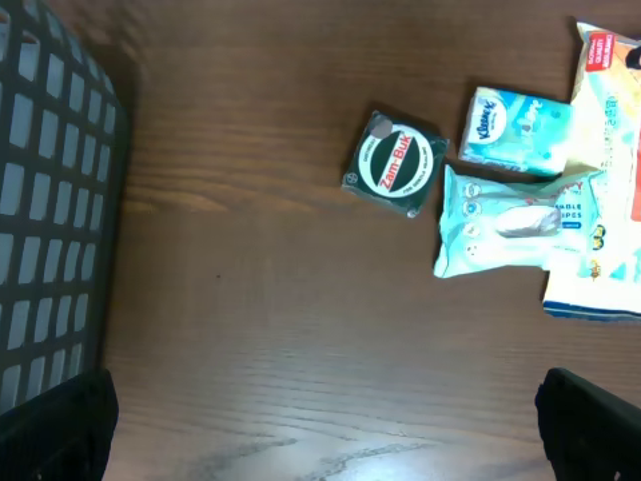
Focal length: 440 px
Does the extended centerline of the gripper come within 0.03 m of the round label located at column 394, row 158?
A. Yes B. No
B

